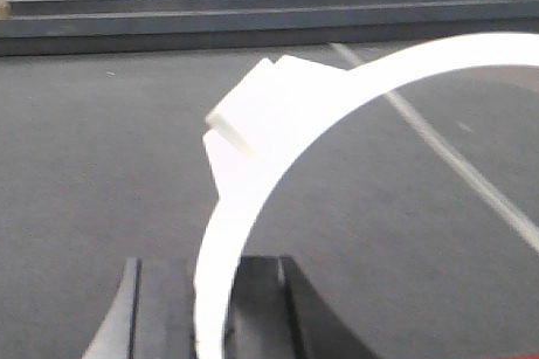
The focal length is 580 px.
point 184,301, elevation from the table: 34.2 cm
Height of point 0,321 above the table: 0.0 cm
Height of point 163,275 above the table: 34.1 cm
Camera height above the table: 41.0 cm
